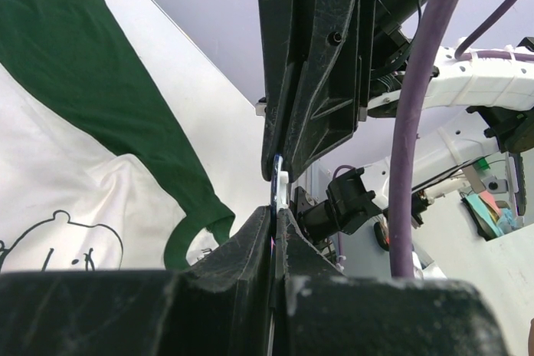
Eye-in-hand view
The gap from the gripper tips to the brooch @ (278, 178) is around 0.016 meters.
